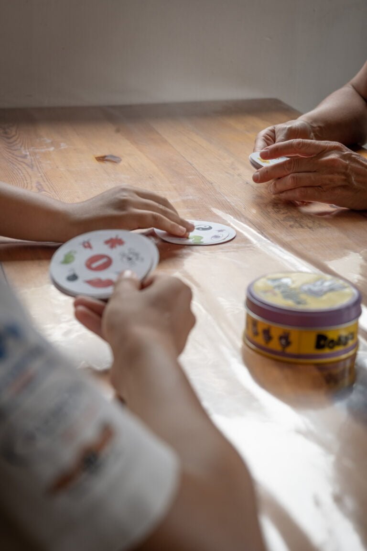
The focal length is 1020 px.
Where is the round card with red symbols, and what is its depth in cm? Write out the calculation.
Position in the image: (101, 261)
Edges: (50, 275), (156, 247)
Apparent span = √((156 - 50)² + (275 - 247)²) = 110 px
Actual span ≈ 9.3 cm
Distance = focal length · actual span / apparent span = 1020 · 9.3 / 110 = 86.2 cm
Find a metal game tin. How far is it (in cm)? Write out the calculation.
Position in the image: (302, 317)
Edges: (246, 312), (358, 323)
Apparent span = √((358 - 246)² + (323 - 312)²) = 113 px
Actual span ≈ 9.2 cm
Distance = focal length · actual span / apparent span = 1020 · 9.2 / 113 = 83.0 cm
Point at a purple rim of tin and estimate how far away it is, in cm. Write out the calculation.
Position in the image: (304, 315)
Edges: (247, 307), (360, 314)
Apparent span = √((360 - 247)² + (314 - 307)²) = 113 px
Actual span ≈ 9.2 cm
Distance = focal length · actual span / apparent span = 1020 · 9.2 / 113 = 83.0 cm
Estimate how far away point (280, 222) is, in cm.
114.6
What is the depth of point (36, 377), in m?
0.57
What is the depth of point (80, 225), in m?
1.05
